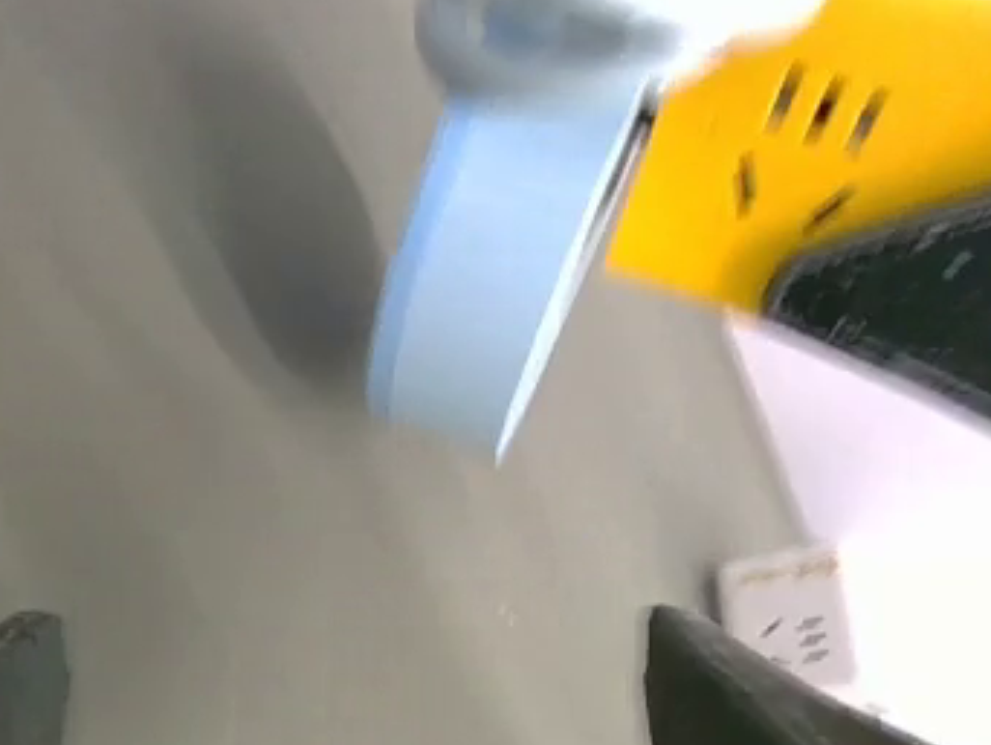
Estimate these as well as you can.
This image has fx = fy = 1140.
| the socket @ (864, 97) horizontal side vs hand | right |
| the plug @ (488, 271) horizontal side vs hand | right |
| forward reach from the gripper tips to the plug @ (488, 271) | 2.1 in |
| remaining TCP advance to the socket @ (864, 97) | 2.8 in |
